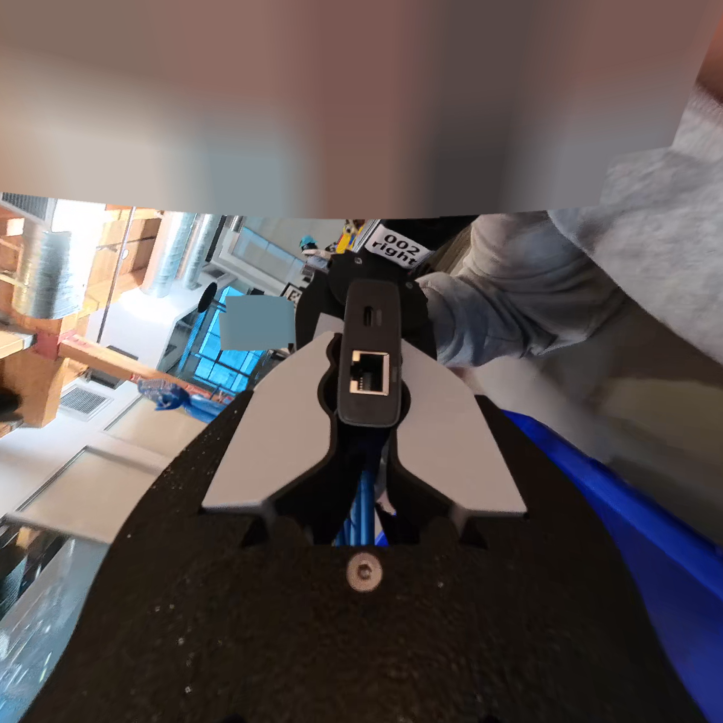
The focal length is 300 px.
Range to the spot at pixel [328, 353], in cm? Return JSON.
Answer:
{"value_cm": 11.3}
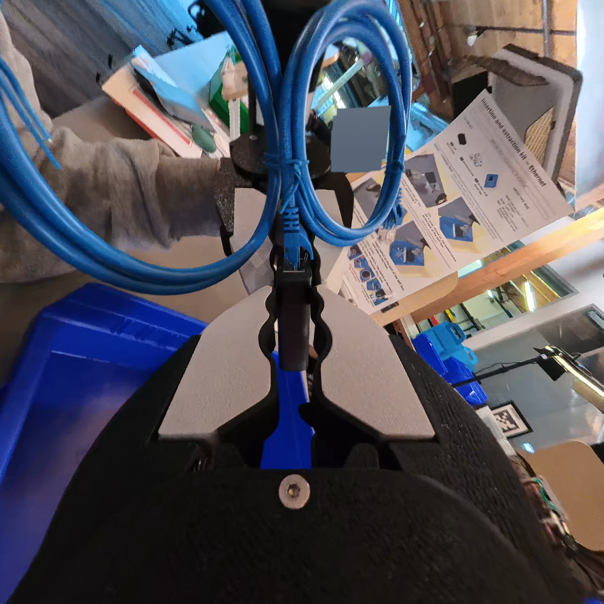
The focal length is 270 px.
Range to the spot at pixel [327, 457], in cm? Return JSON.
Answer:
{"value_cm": 28.2}
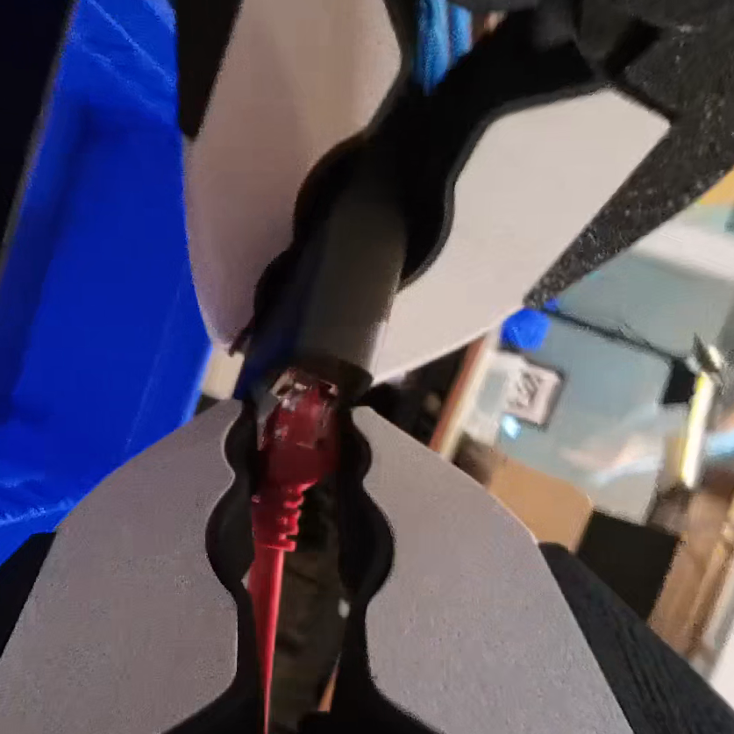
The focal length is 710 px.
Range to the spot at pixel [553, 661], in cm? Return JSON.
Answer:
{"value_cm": 7.5}
